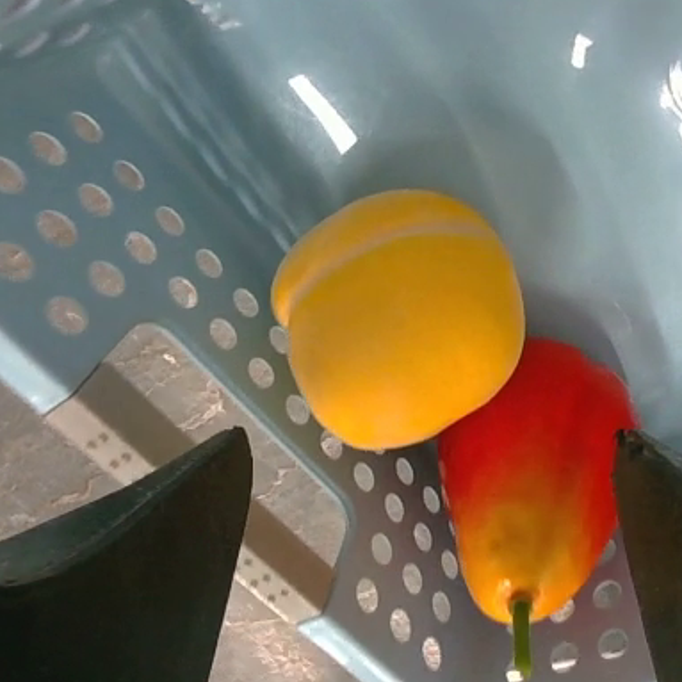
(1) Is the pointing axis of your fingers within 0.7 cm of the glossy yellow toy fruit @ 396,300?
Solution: no
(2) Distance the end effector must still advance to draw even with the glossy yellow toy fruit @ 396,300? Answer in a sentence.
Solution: Only counting the approach direction, the glossy yellow toy fruit @ 396,300 is forward of the fingertip plane by 0.025 m.
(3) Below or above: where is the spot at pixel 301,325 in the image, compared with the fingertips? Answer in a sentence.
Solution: The spot at pixel 301,325 appears above the fingertips in the image.
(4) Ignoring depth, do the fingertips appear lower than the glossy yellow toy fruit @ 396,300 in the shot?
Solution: Yes.
